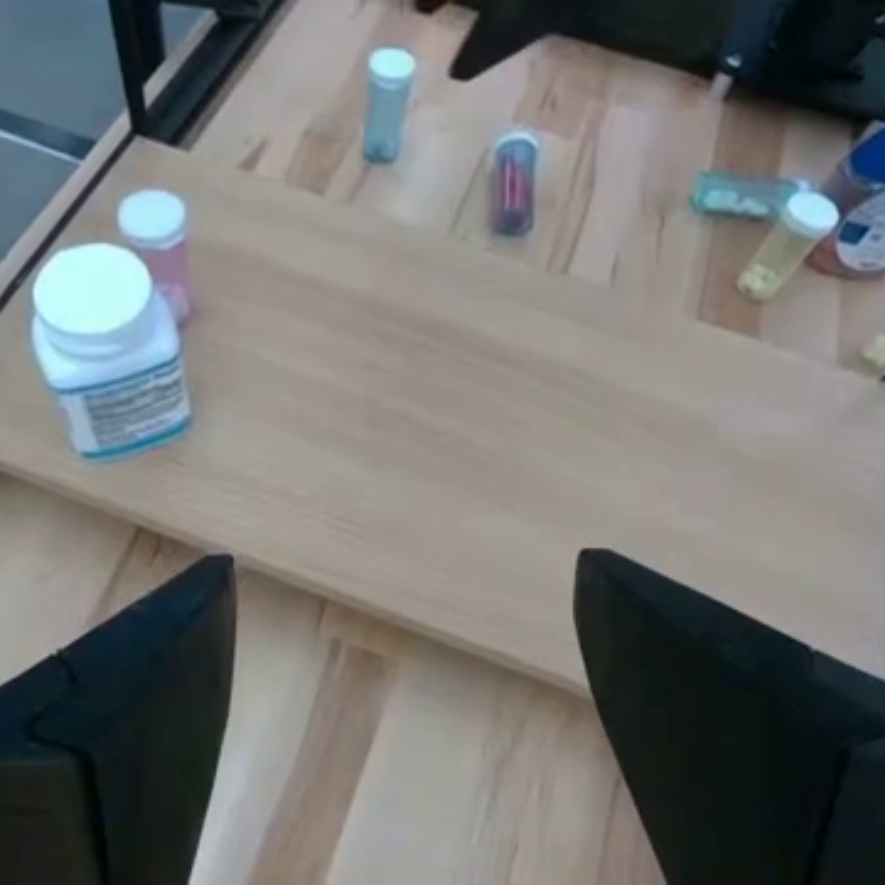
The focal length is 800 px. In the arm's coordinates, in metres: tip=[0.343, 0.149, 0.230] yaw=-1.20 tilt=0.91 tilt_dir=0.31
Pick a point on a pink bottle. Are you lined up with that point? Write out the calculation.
Pink bottle: at (153, 212)
Spot straight below the gripper: (316, 821)
Gap right in the image ≈ -0.072 m
Gap up in the image ≈ 0.204 m
Image right, in the arm's axes = (cos(yaw), sin(yaw)) = (cos(-1.20), sin(-1.20)) = (0.362, -0.932)
Image up, in the arm's axes = (-sin(yaw), cos(yaw)) = (0.932, 0.362)
Move = gap right · image right + gap up · image up = -0.072 · (0.362, -0.932) + 0.204 · (0.932, 0.362) = (0.164, 0.141) m
Target = tip + move = (0.343, 0.149) + (0.164, 0.141) = (0.507, 0.290) m
Length of the move = √(0.164² + 0.141²) = 0.216 m
Lined up (within 0.02 m)? 0.216 ≥ 0.02, so no
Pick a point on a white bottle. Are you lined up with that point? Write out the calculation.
White bottle: at (104, 328)
Spot straight below the gripper: (316, 821)
Gap right in the image ≈ -0.077 m
Gap up in the image ≈ 0.130 m
Image right, in the arm's axes = (cos(yaw), sin(yaw)) = (cos(-1.20), sin(-1.20)) = (0.362, -0.932)
Image up, in the arm's axes = (-sin(yaw), cos(yaw)) = (0.932, 0.362)
Move = gap right · image right + gap up · image up = -0.077 · (0.362, -0.932) + 0.130 · (0.932, 0.362) = (0.093, 0.119) m
Target = tip + move = (0.343, 0.149) + (0.093, 0.119) = (0.436, 0.268) m
Length of the move = √(0.093² + 0.119²) = 0.151 m
Lined up (within 0.02 m)? 0.151 ≥ 0.02, so no
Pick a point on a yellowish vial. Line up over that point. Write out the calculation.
Yellowish vial: at (807, 220)
Spot straight below the gripper: (316, 821)
Gap right in the image ≈ 0.249 m
Gap up in the image ≈ 0.278 m
Image right, in the arm's axes = (cos(yaw), sin(yaw)) = (cos(-1.20), sin(-1.20)) = (0.362, -0.932)
Image up, in the arm's axes = (-sin(yaw), cos(yaw)) = (0.932, 0.362)
Move = gap right · image right + gap up · image up = 0.249 · (0.362, -0.932) + 0.278 · (0.932, 0.362) = (0.349, -0.131) m
Target = tip + move = (0.343, 0.149) + (0.349, -0.131) = (0.692, 0.018) m
Length of the move = √(0.349² + (-0.131)²) = 0.373 m
Lined up already (within 0.02 m)? 0.373 ≥ 0.02, so no
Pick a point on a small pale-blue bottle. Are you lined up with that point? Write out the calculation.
Small pale-blue bottle: at (392, 65)
Spot straight below the gripper: (316, 821)
Gap right in the image ≈ 0.035 m
Gap up in the image ≈ 0.378 m
Image right, in the arm's axes = (cos(yaw), sin(yaw)) = (cos(-1.20), sin(-1.20)) = (0.362, -0.932)
Image up, in the arm's axes = (-sin(yaw), cos(yaw)) = (0.932, 0.362)
Move = gap right · image right + gap up · image up = 0.035 · (0.362, -0.932) + 0.378 · (0.932, 0.362) = (0.365, 0.104) m
Target = tip + move = (0.343, 0.149) + (0.365, 0.104) = (0.708, 0.253) m
Length of the move = √(0.365² + 0.104²) = 0.380 m
Lined up (within 0.02 m)? 0.380 ≥ 0.02, so no
